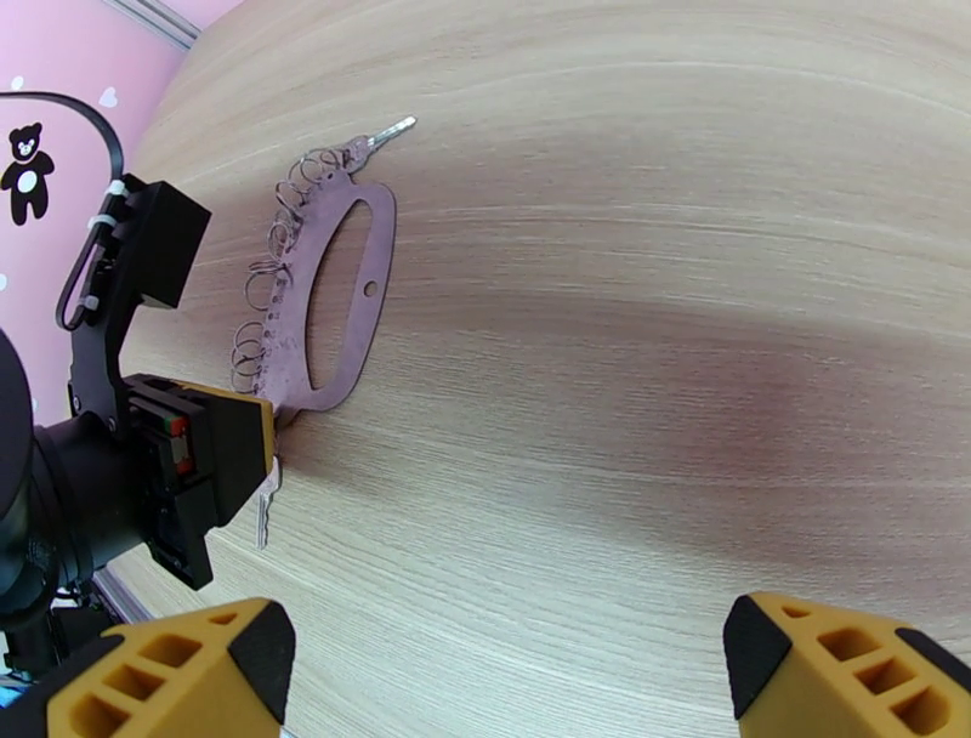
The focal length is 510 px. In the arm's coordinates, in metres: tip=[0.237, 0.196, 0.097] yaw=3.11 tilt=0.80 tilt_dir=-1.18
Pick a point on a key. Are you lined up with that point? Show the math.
Key: at (358, 149)
Spot straight below the gripper: (608, 574)
Offset right in the image ≈ -0.127 m
Offset up in the image ≈ 0.220 m
Image right, in the arm's axes = (cos(yaw), sin(yaw)) = (cos(3.11), sin(3.11)) = (-1.000, 0.032)
Image up, in the arm's axes = (-sin(yaw), cos(yaw)) = (-0.032, -1.000)
Move = offset right · image right + offset up · image up = -0.127 · (-1.000, 0.032) + 0.220 · (-0.032, -1.000) = (0.120, -0.224) m
Goal = tip + move = (0.237, 0.196) + (0.120, -0.224) = (0.357, -0.028) m
Length of the move = √(0.120² + (-0.224)²) = 0.254 m
Lined up (within 0.02 m)? 0.254 ≥ 0.02, so no
